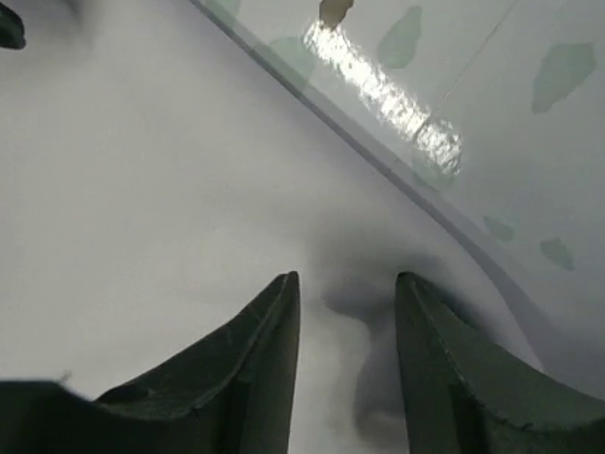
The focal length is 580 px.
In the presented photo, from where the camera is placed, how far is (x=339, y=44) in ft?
0.492

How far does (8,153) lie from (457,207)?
21.1 centimetres

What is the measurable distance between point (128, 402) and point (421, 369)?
54 mm

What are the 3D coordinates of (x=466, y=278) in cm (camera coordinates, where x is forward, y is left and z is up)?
(14.1, -4.1, -1.3)

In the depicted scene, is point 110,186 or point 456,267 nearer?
point 456,267

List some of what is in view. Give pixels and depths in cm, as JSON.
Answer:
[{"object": "white t-shirt", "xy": [122, 195], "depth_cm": 22.2}]

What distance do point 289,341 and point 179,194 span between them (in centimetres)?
9.2

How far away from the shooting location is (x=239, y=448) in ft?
0.243

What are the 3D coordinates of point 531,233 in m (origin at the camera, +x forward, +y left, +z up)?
(0.129, -0.053, -0.002)

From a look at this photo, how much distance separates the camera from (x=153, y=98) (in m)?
0.199

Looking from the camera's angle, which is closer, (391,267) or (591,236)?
(591,236)

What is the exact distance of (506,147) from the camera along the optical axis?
12.8 cm

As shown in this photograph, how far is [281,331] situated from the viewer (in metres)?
0.115

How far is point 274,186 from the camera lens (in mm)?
173

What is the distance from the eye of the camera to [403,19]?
13.7cm

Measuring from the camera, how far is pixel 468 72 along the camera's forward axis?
130 mm

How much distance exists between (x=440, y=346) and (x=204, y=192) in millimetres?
118

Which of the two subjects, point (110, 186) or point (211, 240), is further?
point (110, 186)
